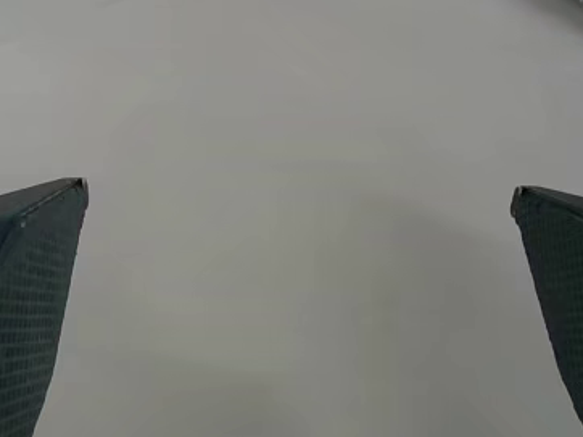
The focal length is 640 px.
lens-to-point at (x=31, y=231) distance (centimetres):
7.5
far object the point at (x=578, y=391) vs the point at (x=530, y=24):
point at (x=530, y=24)
camera depth of the point at (x=78, y=228) (centimetres):
9.7
distance camera to the point at (x=549, y=2) (centimetres):
24.3
the point at (x=549, y=2) distance from the point at (x=78, y=228) (centimetres):
21.5
